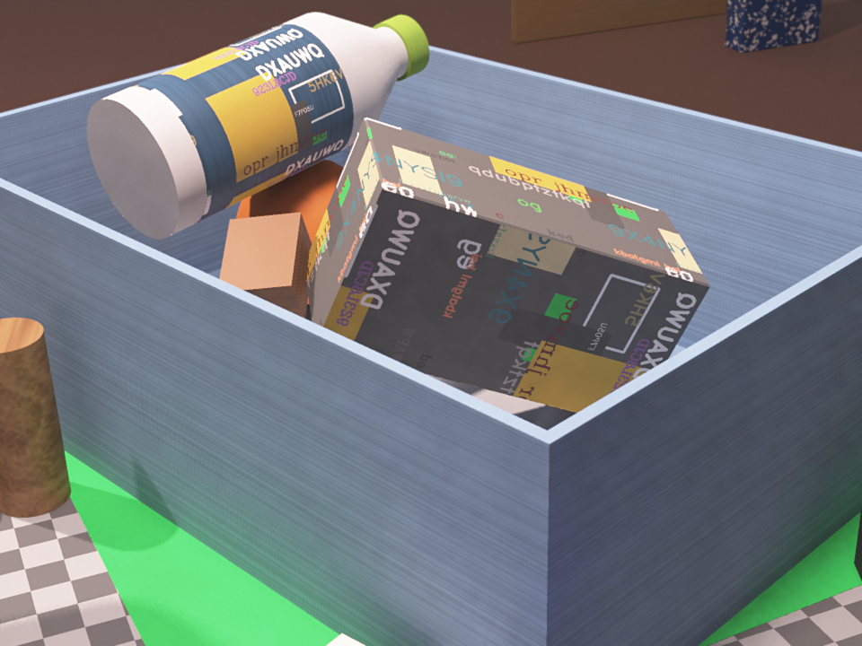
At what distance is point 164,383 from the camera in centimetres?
52.0

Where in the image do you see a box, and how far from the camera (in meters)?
[497, 272], 0.527 meters

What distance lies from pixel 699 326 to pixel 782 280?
0.056 m

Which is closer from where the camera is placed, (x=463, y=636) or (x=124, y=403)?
(x=463, y=636)

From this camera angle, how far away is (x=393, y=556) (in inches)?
17.69

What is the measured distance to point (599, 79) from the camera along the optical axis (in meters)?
3.154

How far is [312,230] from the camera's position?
647 millimetres

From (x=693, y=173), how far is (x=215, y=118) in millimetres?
217

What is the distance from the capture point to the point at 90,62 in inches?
133.51

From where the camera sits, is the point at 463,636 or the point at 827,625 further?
the point at 827,625

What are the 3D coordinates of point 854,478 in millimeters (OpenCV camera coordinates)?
(164, 60, 535)

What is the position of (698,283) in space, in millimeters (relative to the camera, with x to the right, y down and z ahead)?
(105, -16, 543)

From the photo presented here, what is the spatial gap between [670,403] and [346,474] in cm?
10.9

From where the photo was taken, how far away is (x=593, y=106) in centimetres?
66.0

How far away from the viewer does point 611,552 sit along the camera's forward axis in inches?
16.45

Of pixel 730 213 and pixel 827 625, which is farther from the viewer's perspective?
pixel 730 213

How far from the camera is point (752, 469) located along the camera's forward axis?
0.470 metres

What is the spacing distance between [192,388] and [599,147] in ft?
0.841
